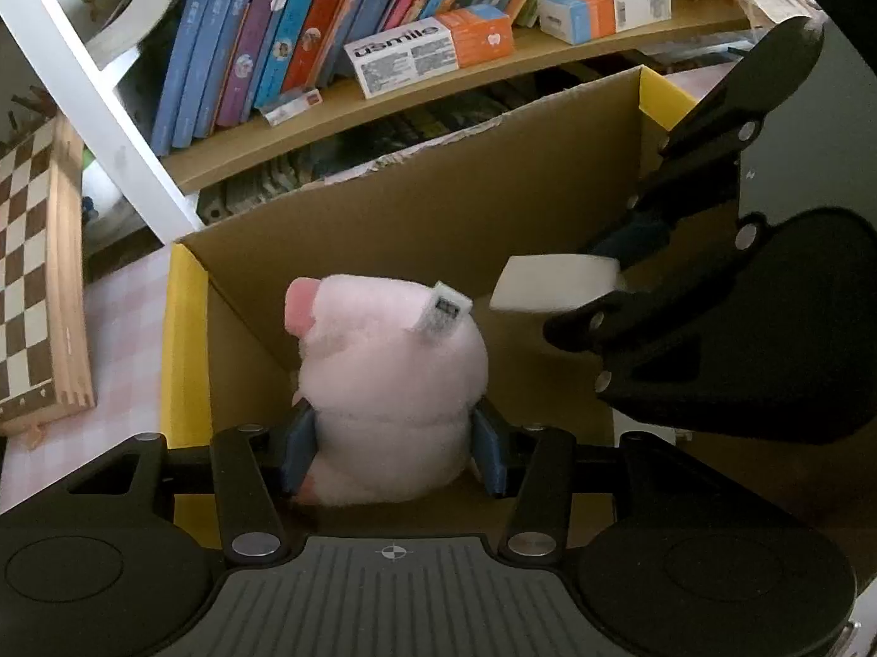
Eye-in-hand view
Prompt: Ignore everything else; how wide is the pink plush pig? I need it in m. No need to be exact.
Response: 0.06 metres

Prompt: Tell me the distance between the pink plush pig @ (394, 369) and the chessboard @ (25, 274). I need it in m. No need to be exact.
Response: 0.34 metres

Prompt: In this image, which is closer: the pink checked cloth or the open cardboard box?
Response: the open cardboard box

